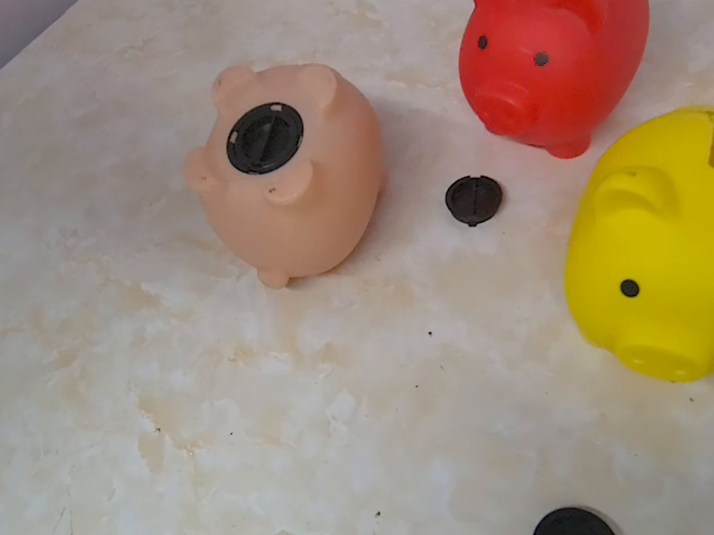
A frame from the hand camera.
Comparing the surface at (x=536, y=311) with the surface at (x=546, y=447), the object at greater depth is the surface at (x=536, y=311).
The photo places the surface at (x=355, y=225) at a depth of 350 mm.
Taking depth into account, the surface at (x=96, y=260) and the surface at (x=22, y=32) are 397 mm apart.
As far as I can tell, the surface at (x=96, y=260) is 444 mm from the camera.
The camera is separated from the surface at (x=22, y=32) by 698 mm.
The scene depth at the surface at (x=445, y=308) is 359 mm.
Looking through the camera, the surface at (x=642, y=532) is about 267 mm away.
